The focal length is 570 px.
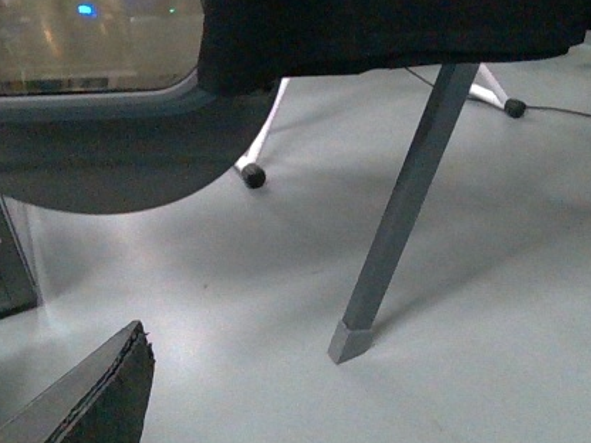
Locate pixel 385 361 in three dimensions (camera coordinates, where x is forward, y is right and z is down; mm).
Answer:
(797, 128, 197)

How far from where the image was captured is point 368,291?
75.8 cm

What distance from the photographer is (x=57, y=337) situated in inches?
34.68

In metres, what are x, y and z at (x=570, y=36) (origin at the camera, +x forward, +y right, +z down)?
(0.505, 0.255, -0.172)

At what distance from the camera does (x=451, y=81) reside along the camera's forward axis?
1.937 ft

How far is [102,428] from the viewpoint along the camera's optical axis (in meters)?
0.084

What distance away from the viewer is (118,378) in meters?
0.087

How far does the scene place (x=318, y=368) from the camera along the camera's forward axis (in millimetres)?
789

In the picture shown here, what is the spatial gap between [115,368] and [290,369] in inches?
28.55

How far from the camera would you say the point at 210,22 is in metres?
0.420

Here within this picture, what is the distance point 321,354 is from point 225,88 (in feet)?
1.562

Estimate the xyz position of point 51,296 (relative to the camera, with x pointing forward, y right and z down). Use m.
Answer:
(0.932, -0.391, 0.120)

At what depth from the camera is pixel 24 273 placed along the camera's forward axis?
878 millimetres

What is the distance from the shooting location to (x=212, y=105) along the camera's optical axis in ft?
1.792
